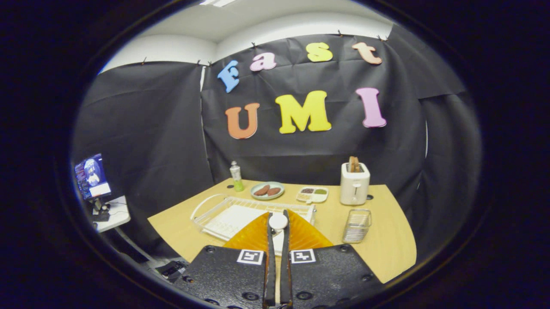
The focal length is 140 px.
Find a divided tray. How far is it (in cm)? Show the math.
Position in the image: (312, 194)
Edge pixels: (297, 195), (328, 195)
Size in the image = 328 - 297 = 31 px
Actual size ≈ 16.3 cm
Distance from the camera = focal length · actual size / size in the image = 140 · 16.3 / 31 = 73.6 cm
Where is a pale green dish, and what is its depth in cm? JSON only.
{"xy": [267, 190], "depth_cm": 78.7}
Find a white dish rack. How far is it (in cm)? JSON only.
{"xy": [223, 214], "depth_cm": 53.8}
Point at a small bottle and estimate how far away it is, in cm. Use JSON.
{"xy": [236, 176], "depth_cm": 80.3}
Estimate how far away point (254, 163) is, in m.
1.075
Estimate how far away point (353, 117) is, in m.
0.771
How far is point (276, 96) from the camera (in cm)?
92.4
